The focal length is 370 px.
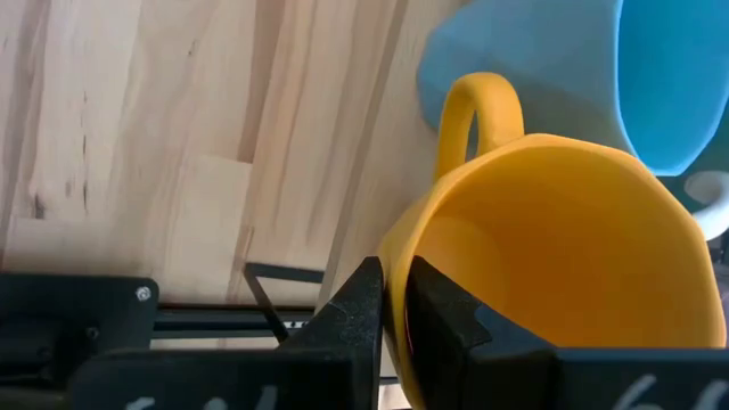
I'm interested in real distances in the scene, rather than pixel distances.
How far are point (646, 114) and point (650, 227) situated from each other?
0.079 metres

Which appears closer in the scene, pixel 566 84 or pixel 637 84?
pixel 566 84

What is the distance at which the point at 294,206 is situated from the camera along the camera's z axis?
12.67 inches

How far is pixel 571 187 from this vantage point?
11.5 centimetres

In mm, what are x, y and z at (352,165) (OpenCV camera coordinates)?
(-7, -39, 344)

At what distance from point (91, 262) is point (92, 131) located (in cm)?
8.9

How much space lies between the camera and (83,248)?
0.249 metres

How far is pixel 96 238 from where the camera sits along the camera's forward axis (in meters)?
0.251

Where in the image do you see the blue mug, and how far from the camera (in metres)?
(535,79), 0.138 metres

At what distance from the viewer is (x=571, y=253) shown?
0.420ft

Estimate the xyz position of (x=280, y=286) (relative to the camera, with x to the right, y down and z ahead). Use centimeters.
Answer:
(-7.0, 7.1, 32.7)

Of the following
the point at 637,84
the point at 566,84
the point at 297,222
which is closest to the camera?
the point at 566,84

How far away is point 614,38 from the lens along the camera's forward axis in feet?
0.370

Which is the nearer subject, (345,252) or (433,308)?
(433,308)

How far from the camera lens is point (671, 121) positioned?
0.151 meters

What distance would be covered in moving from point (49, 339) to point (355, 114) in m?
0.267

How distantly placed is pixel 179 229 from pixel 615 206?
0.272 metres

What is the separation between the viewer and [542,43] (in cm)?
13.4
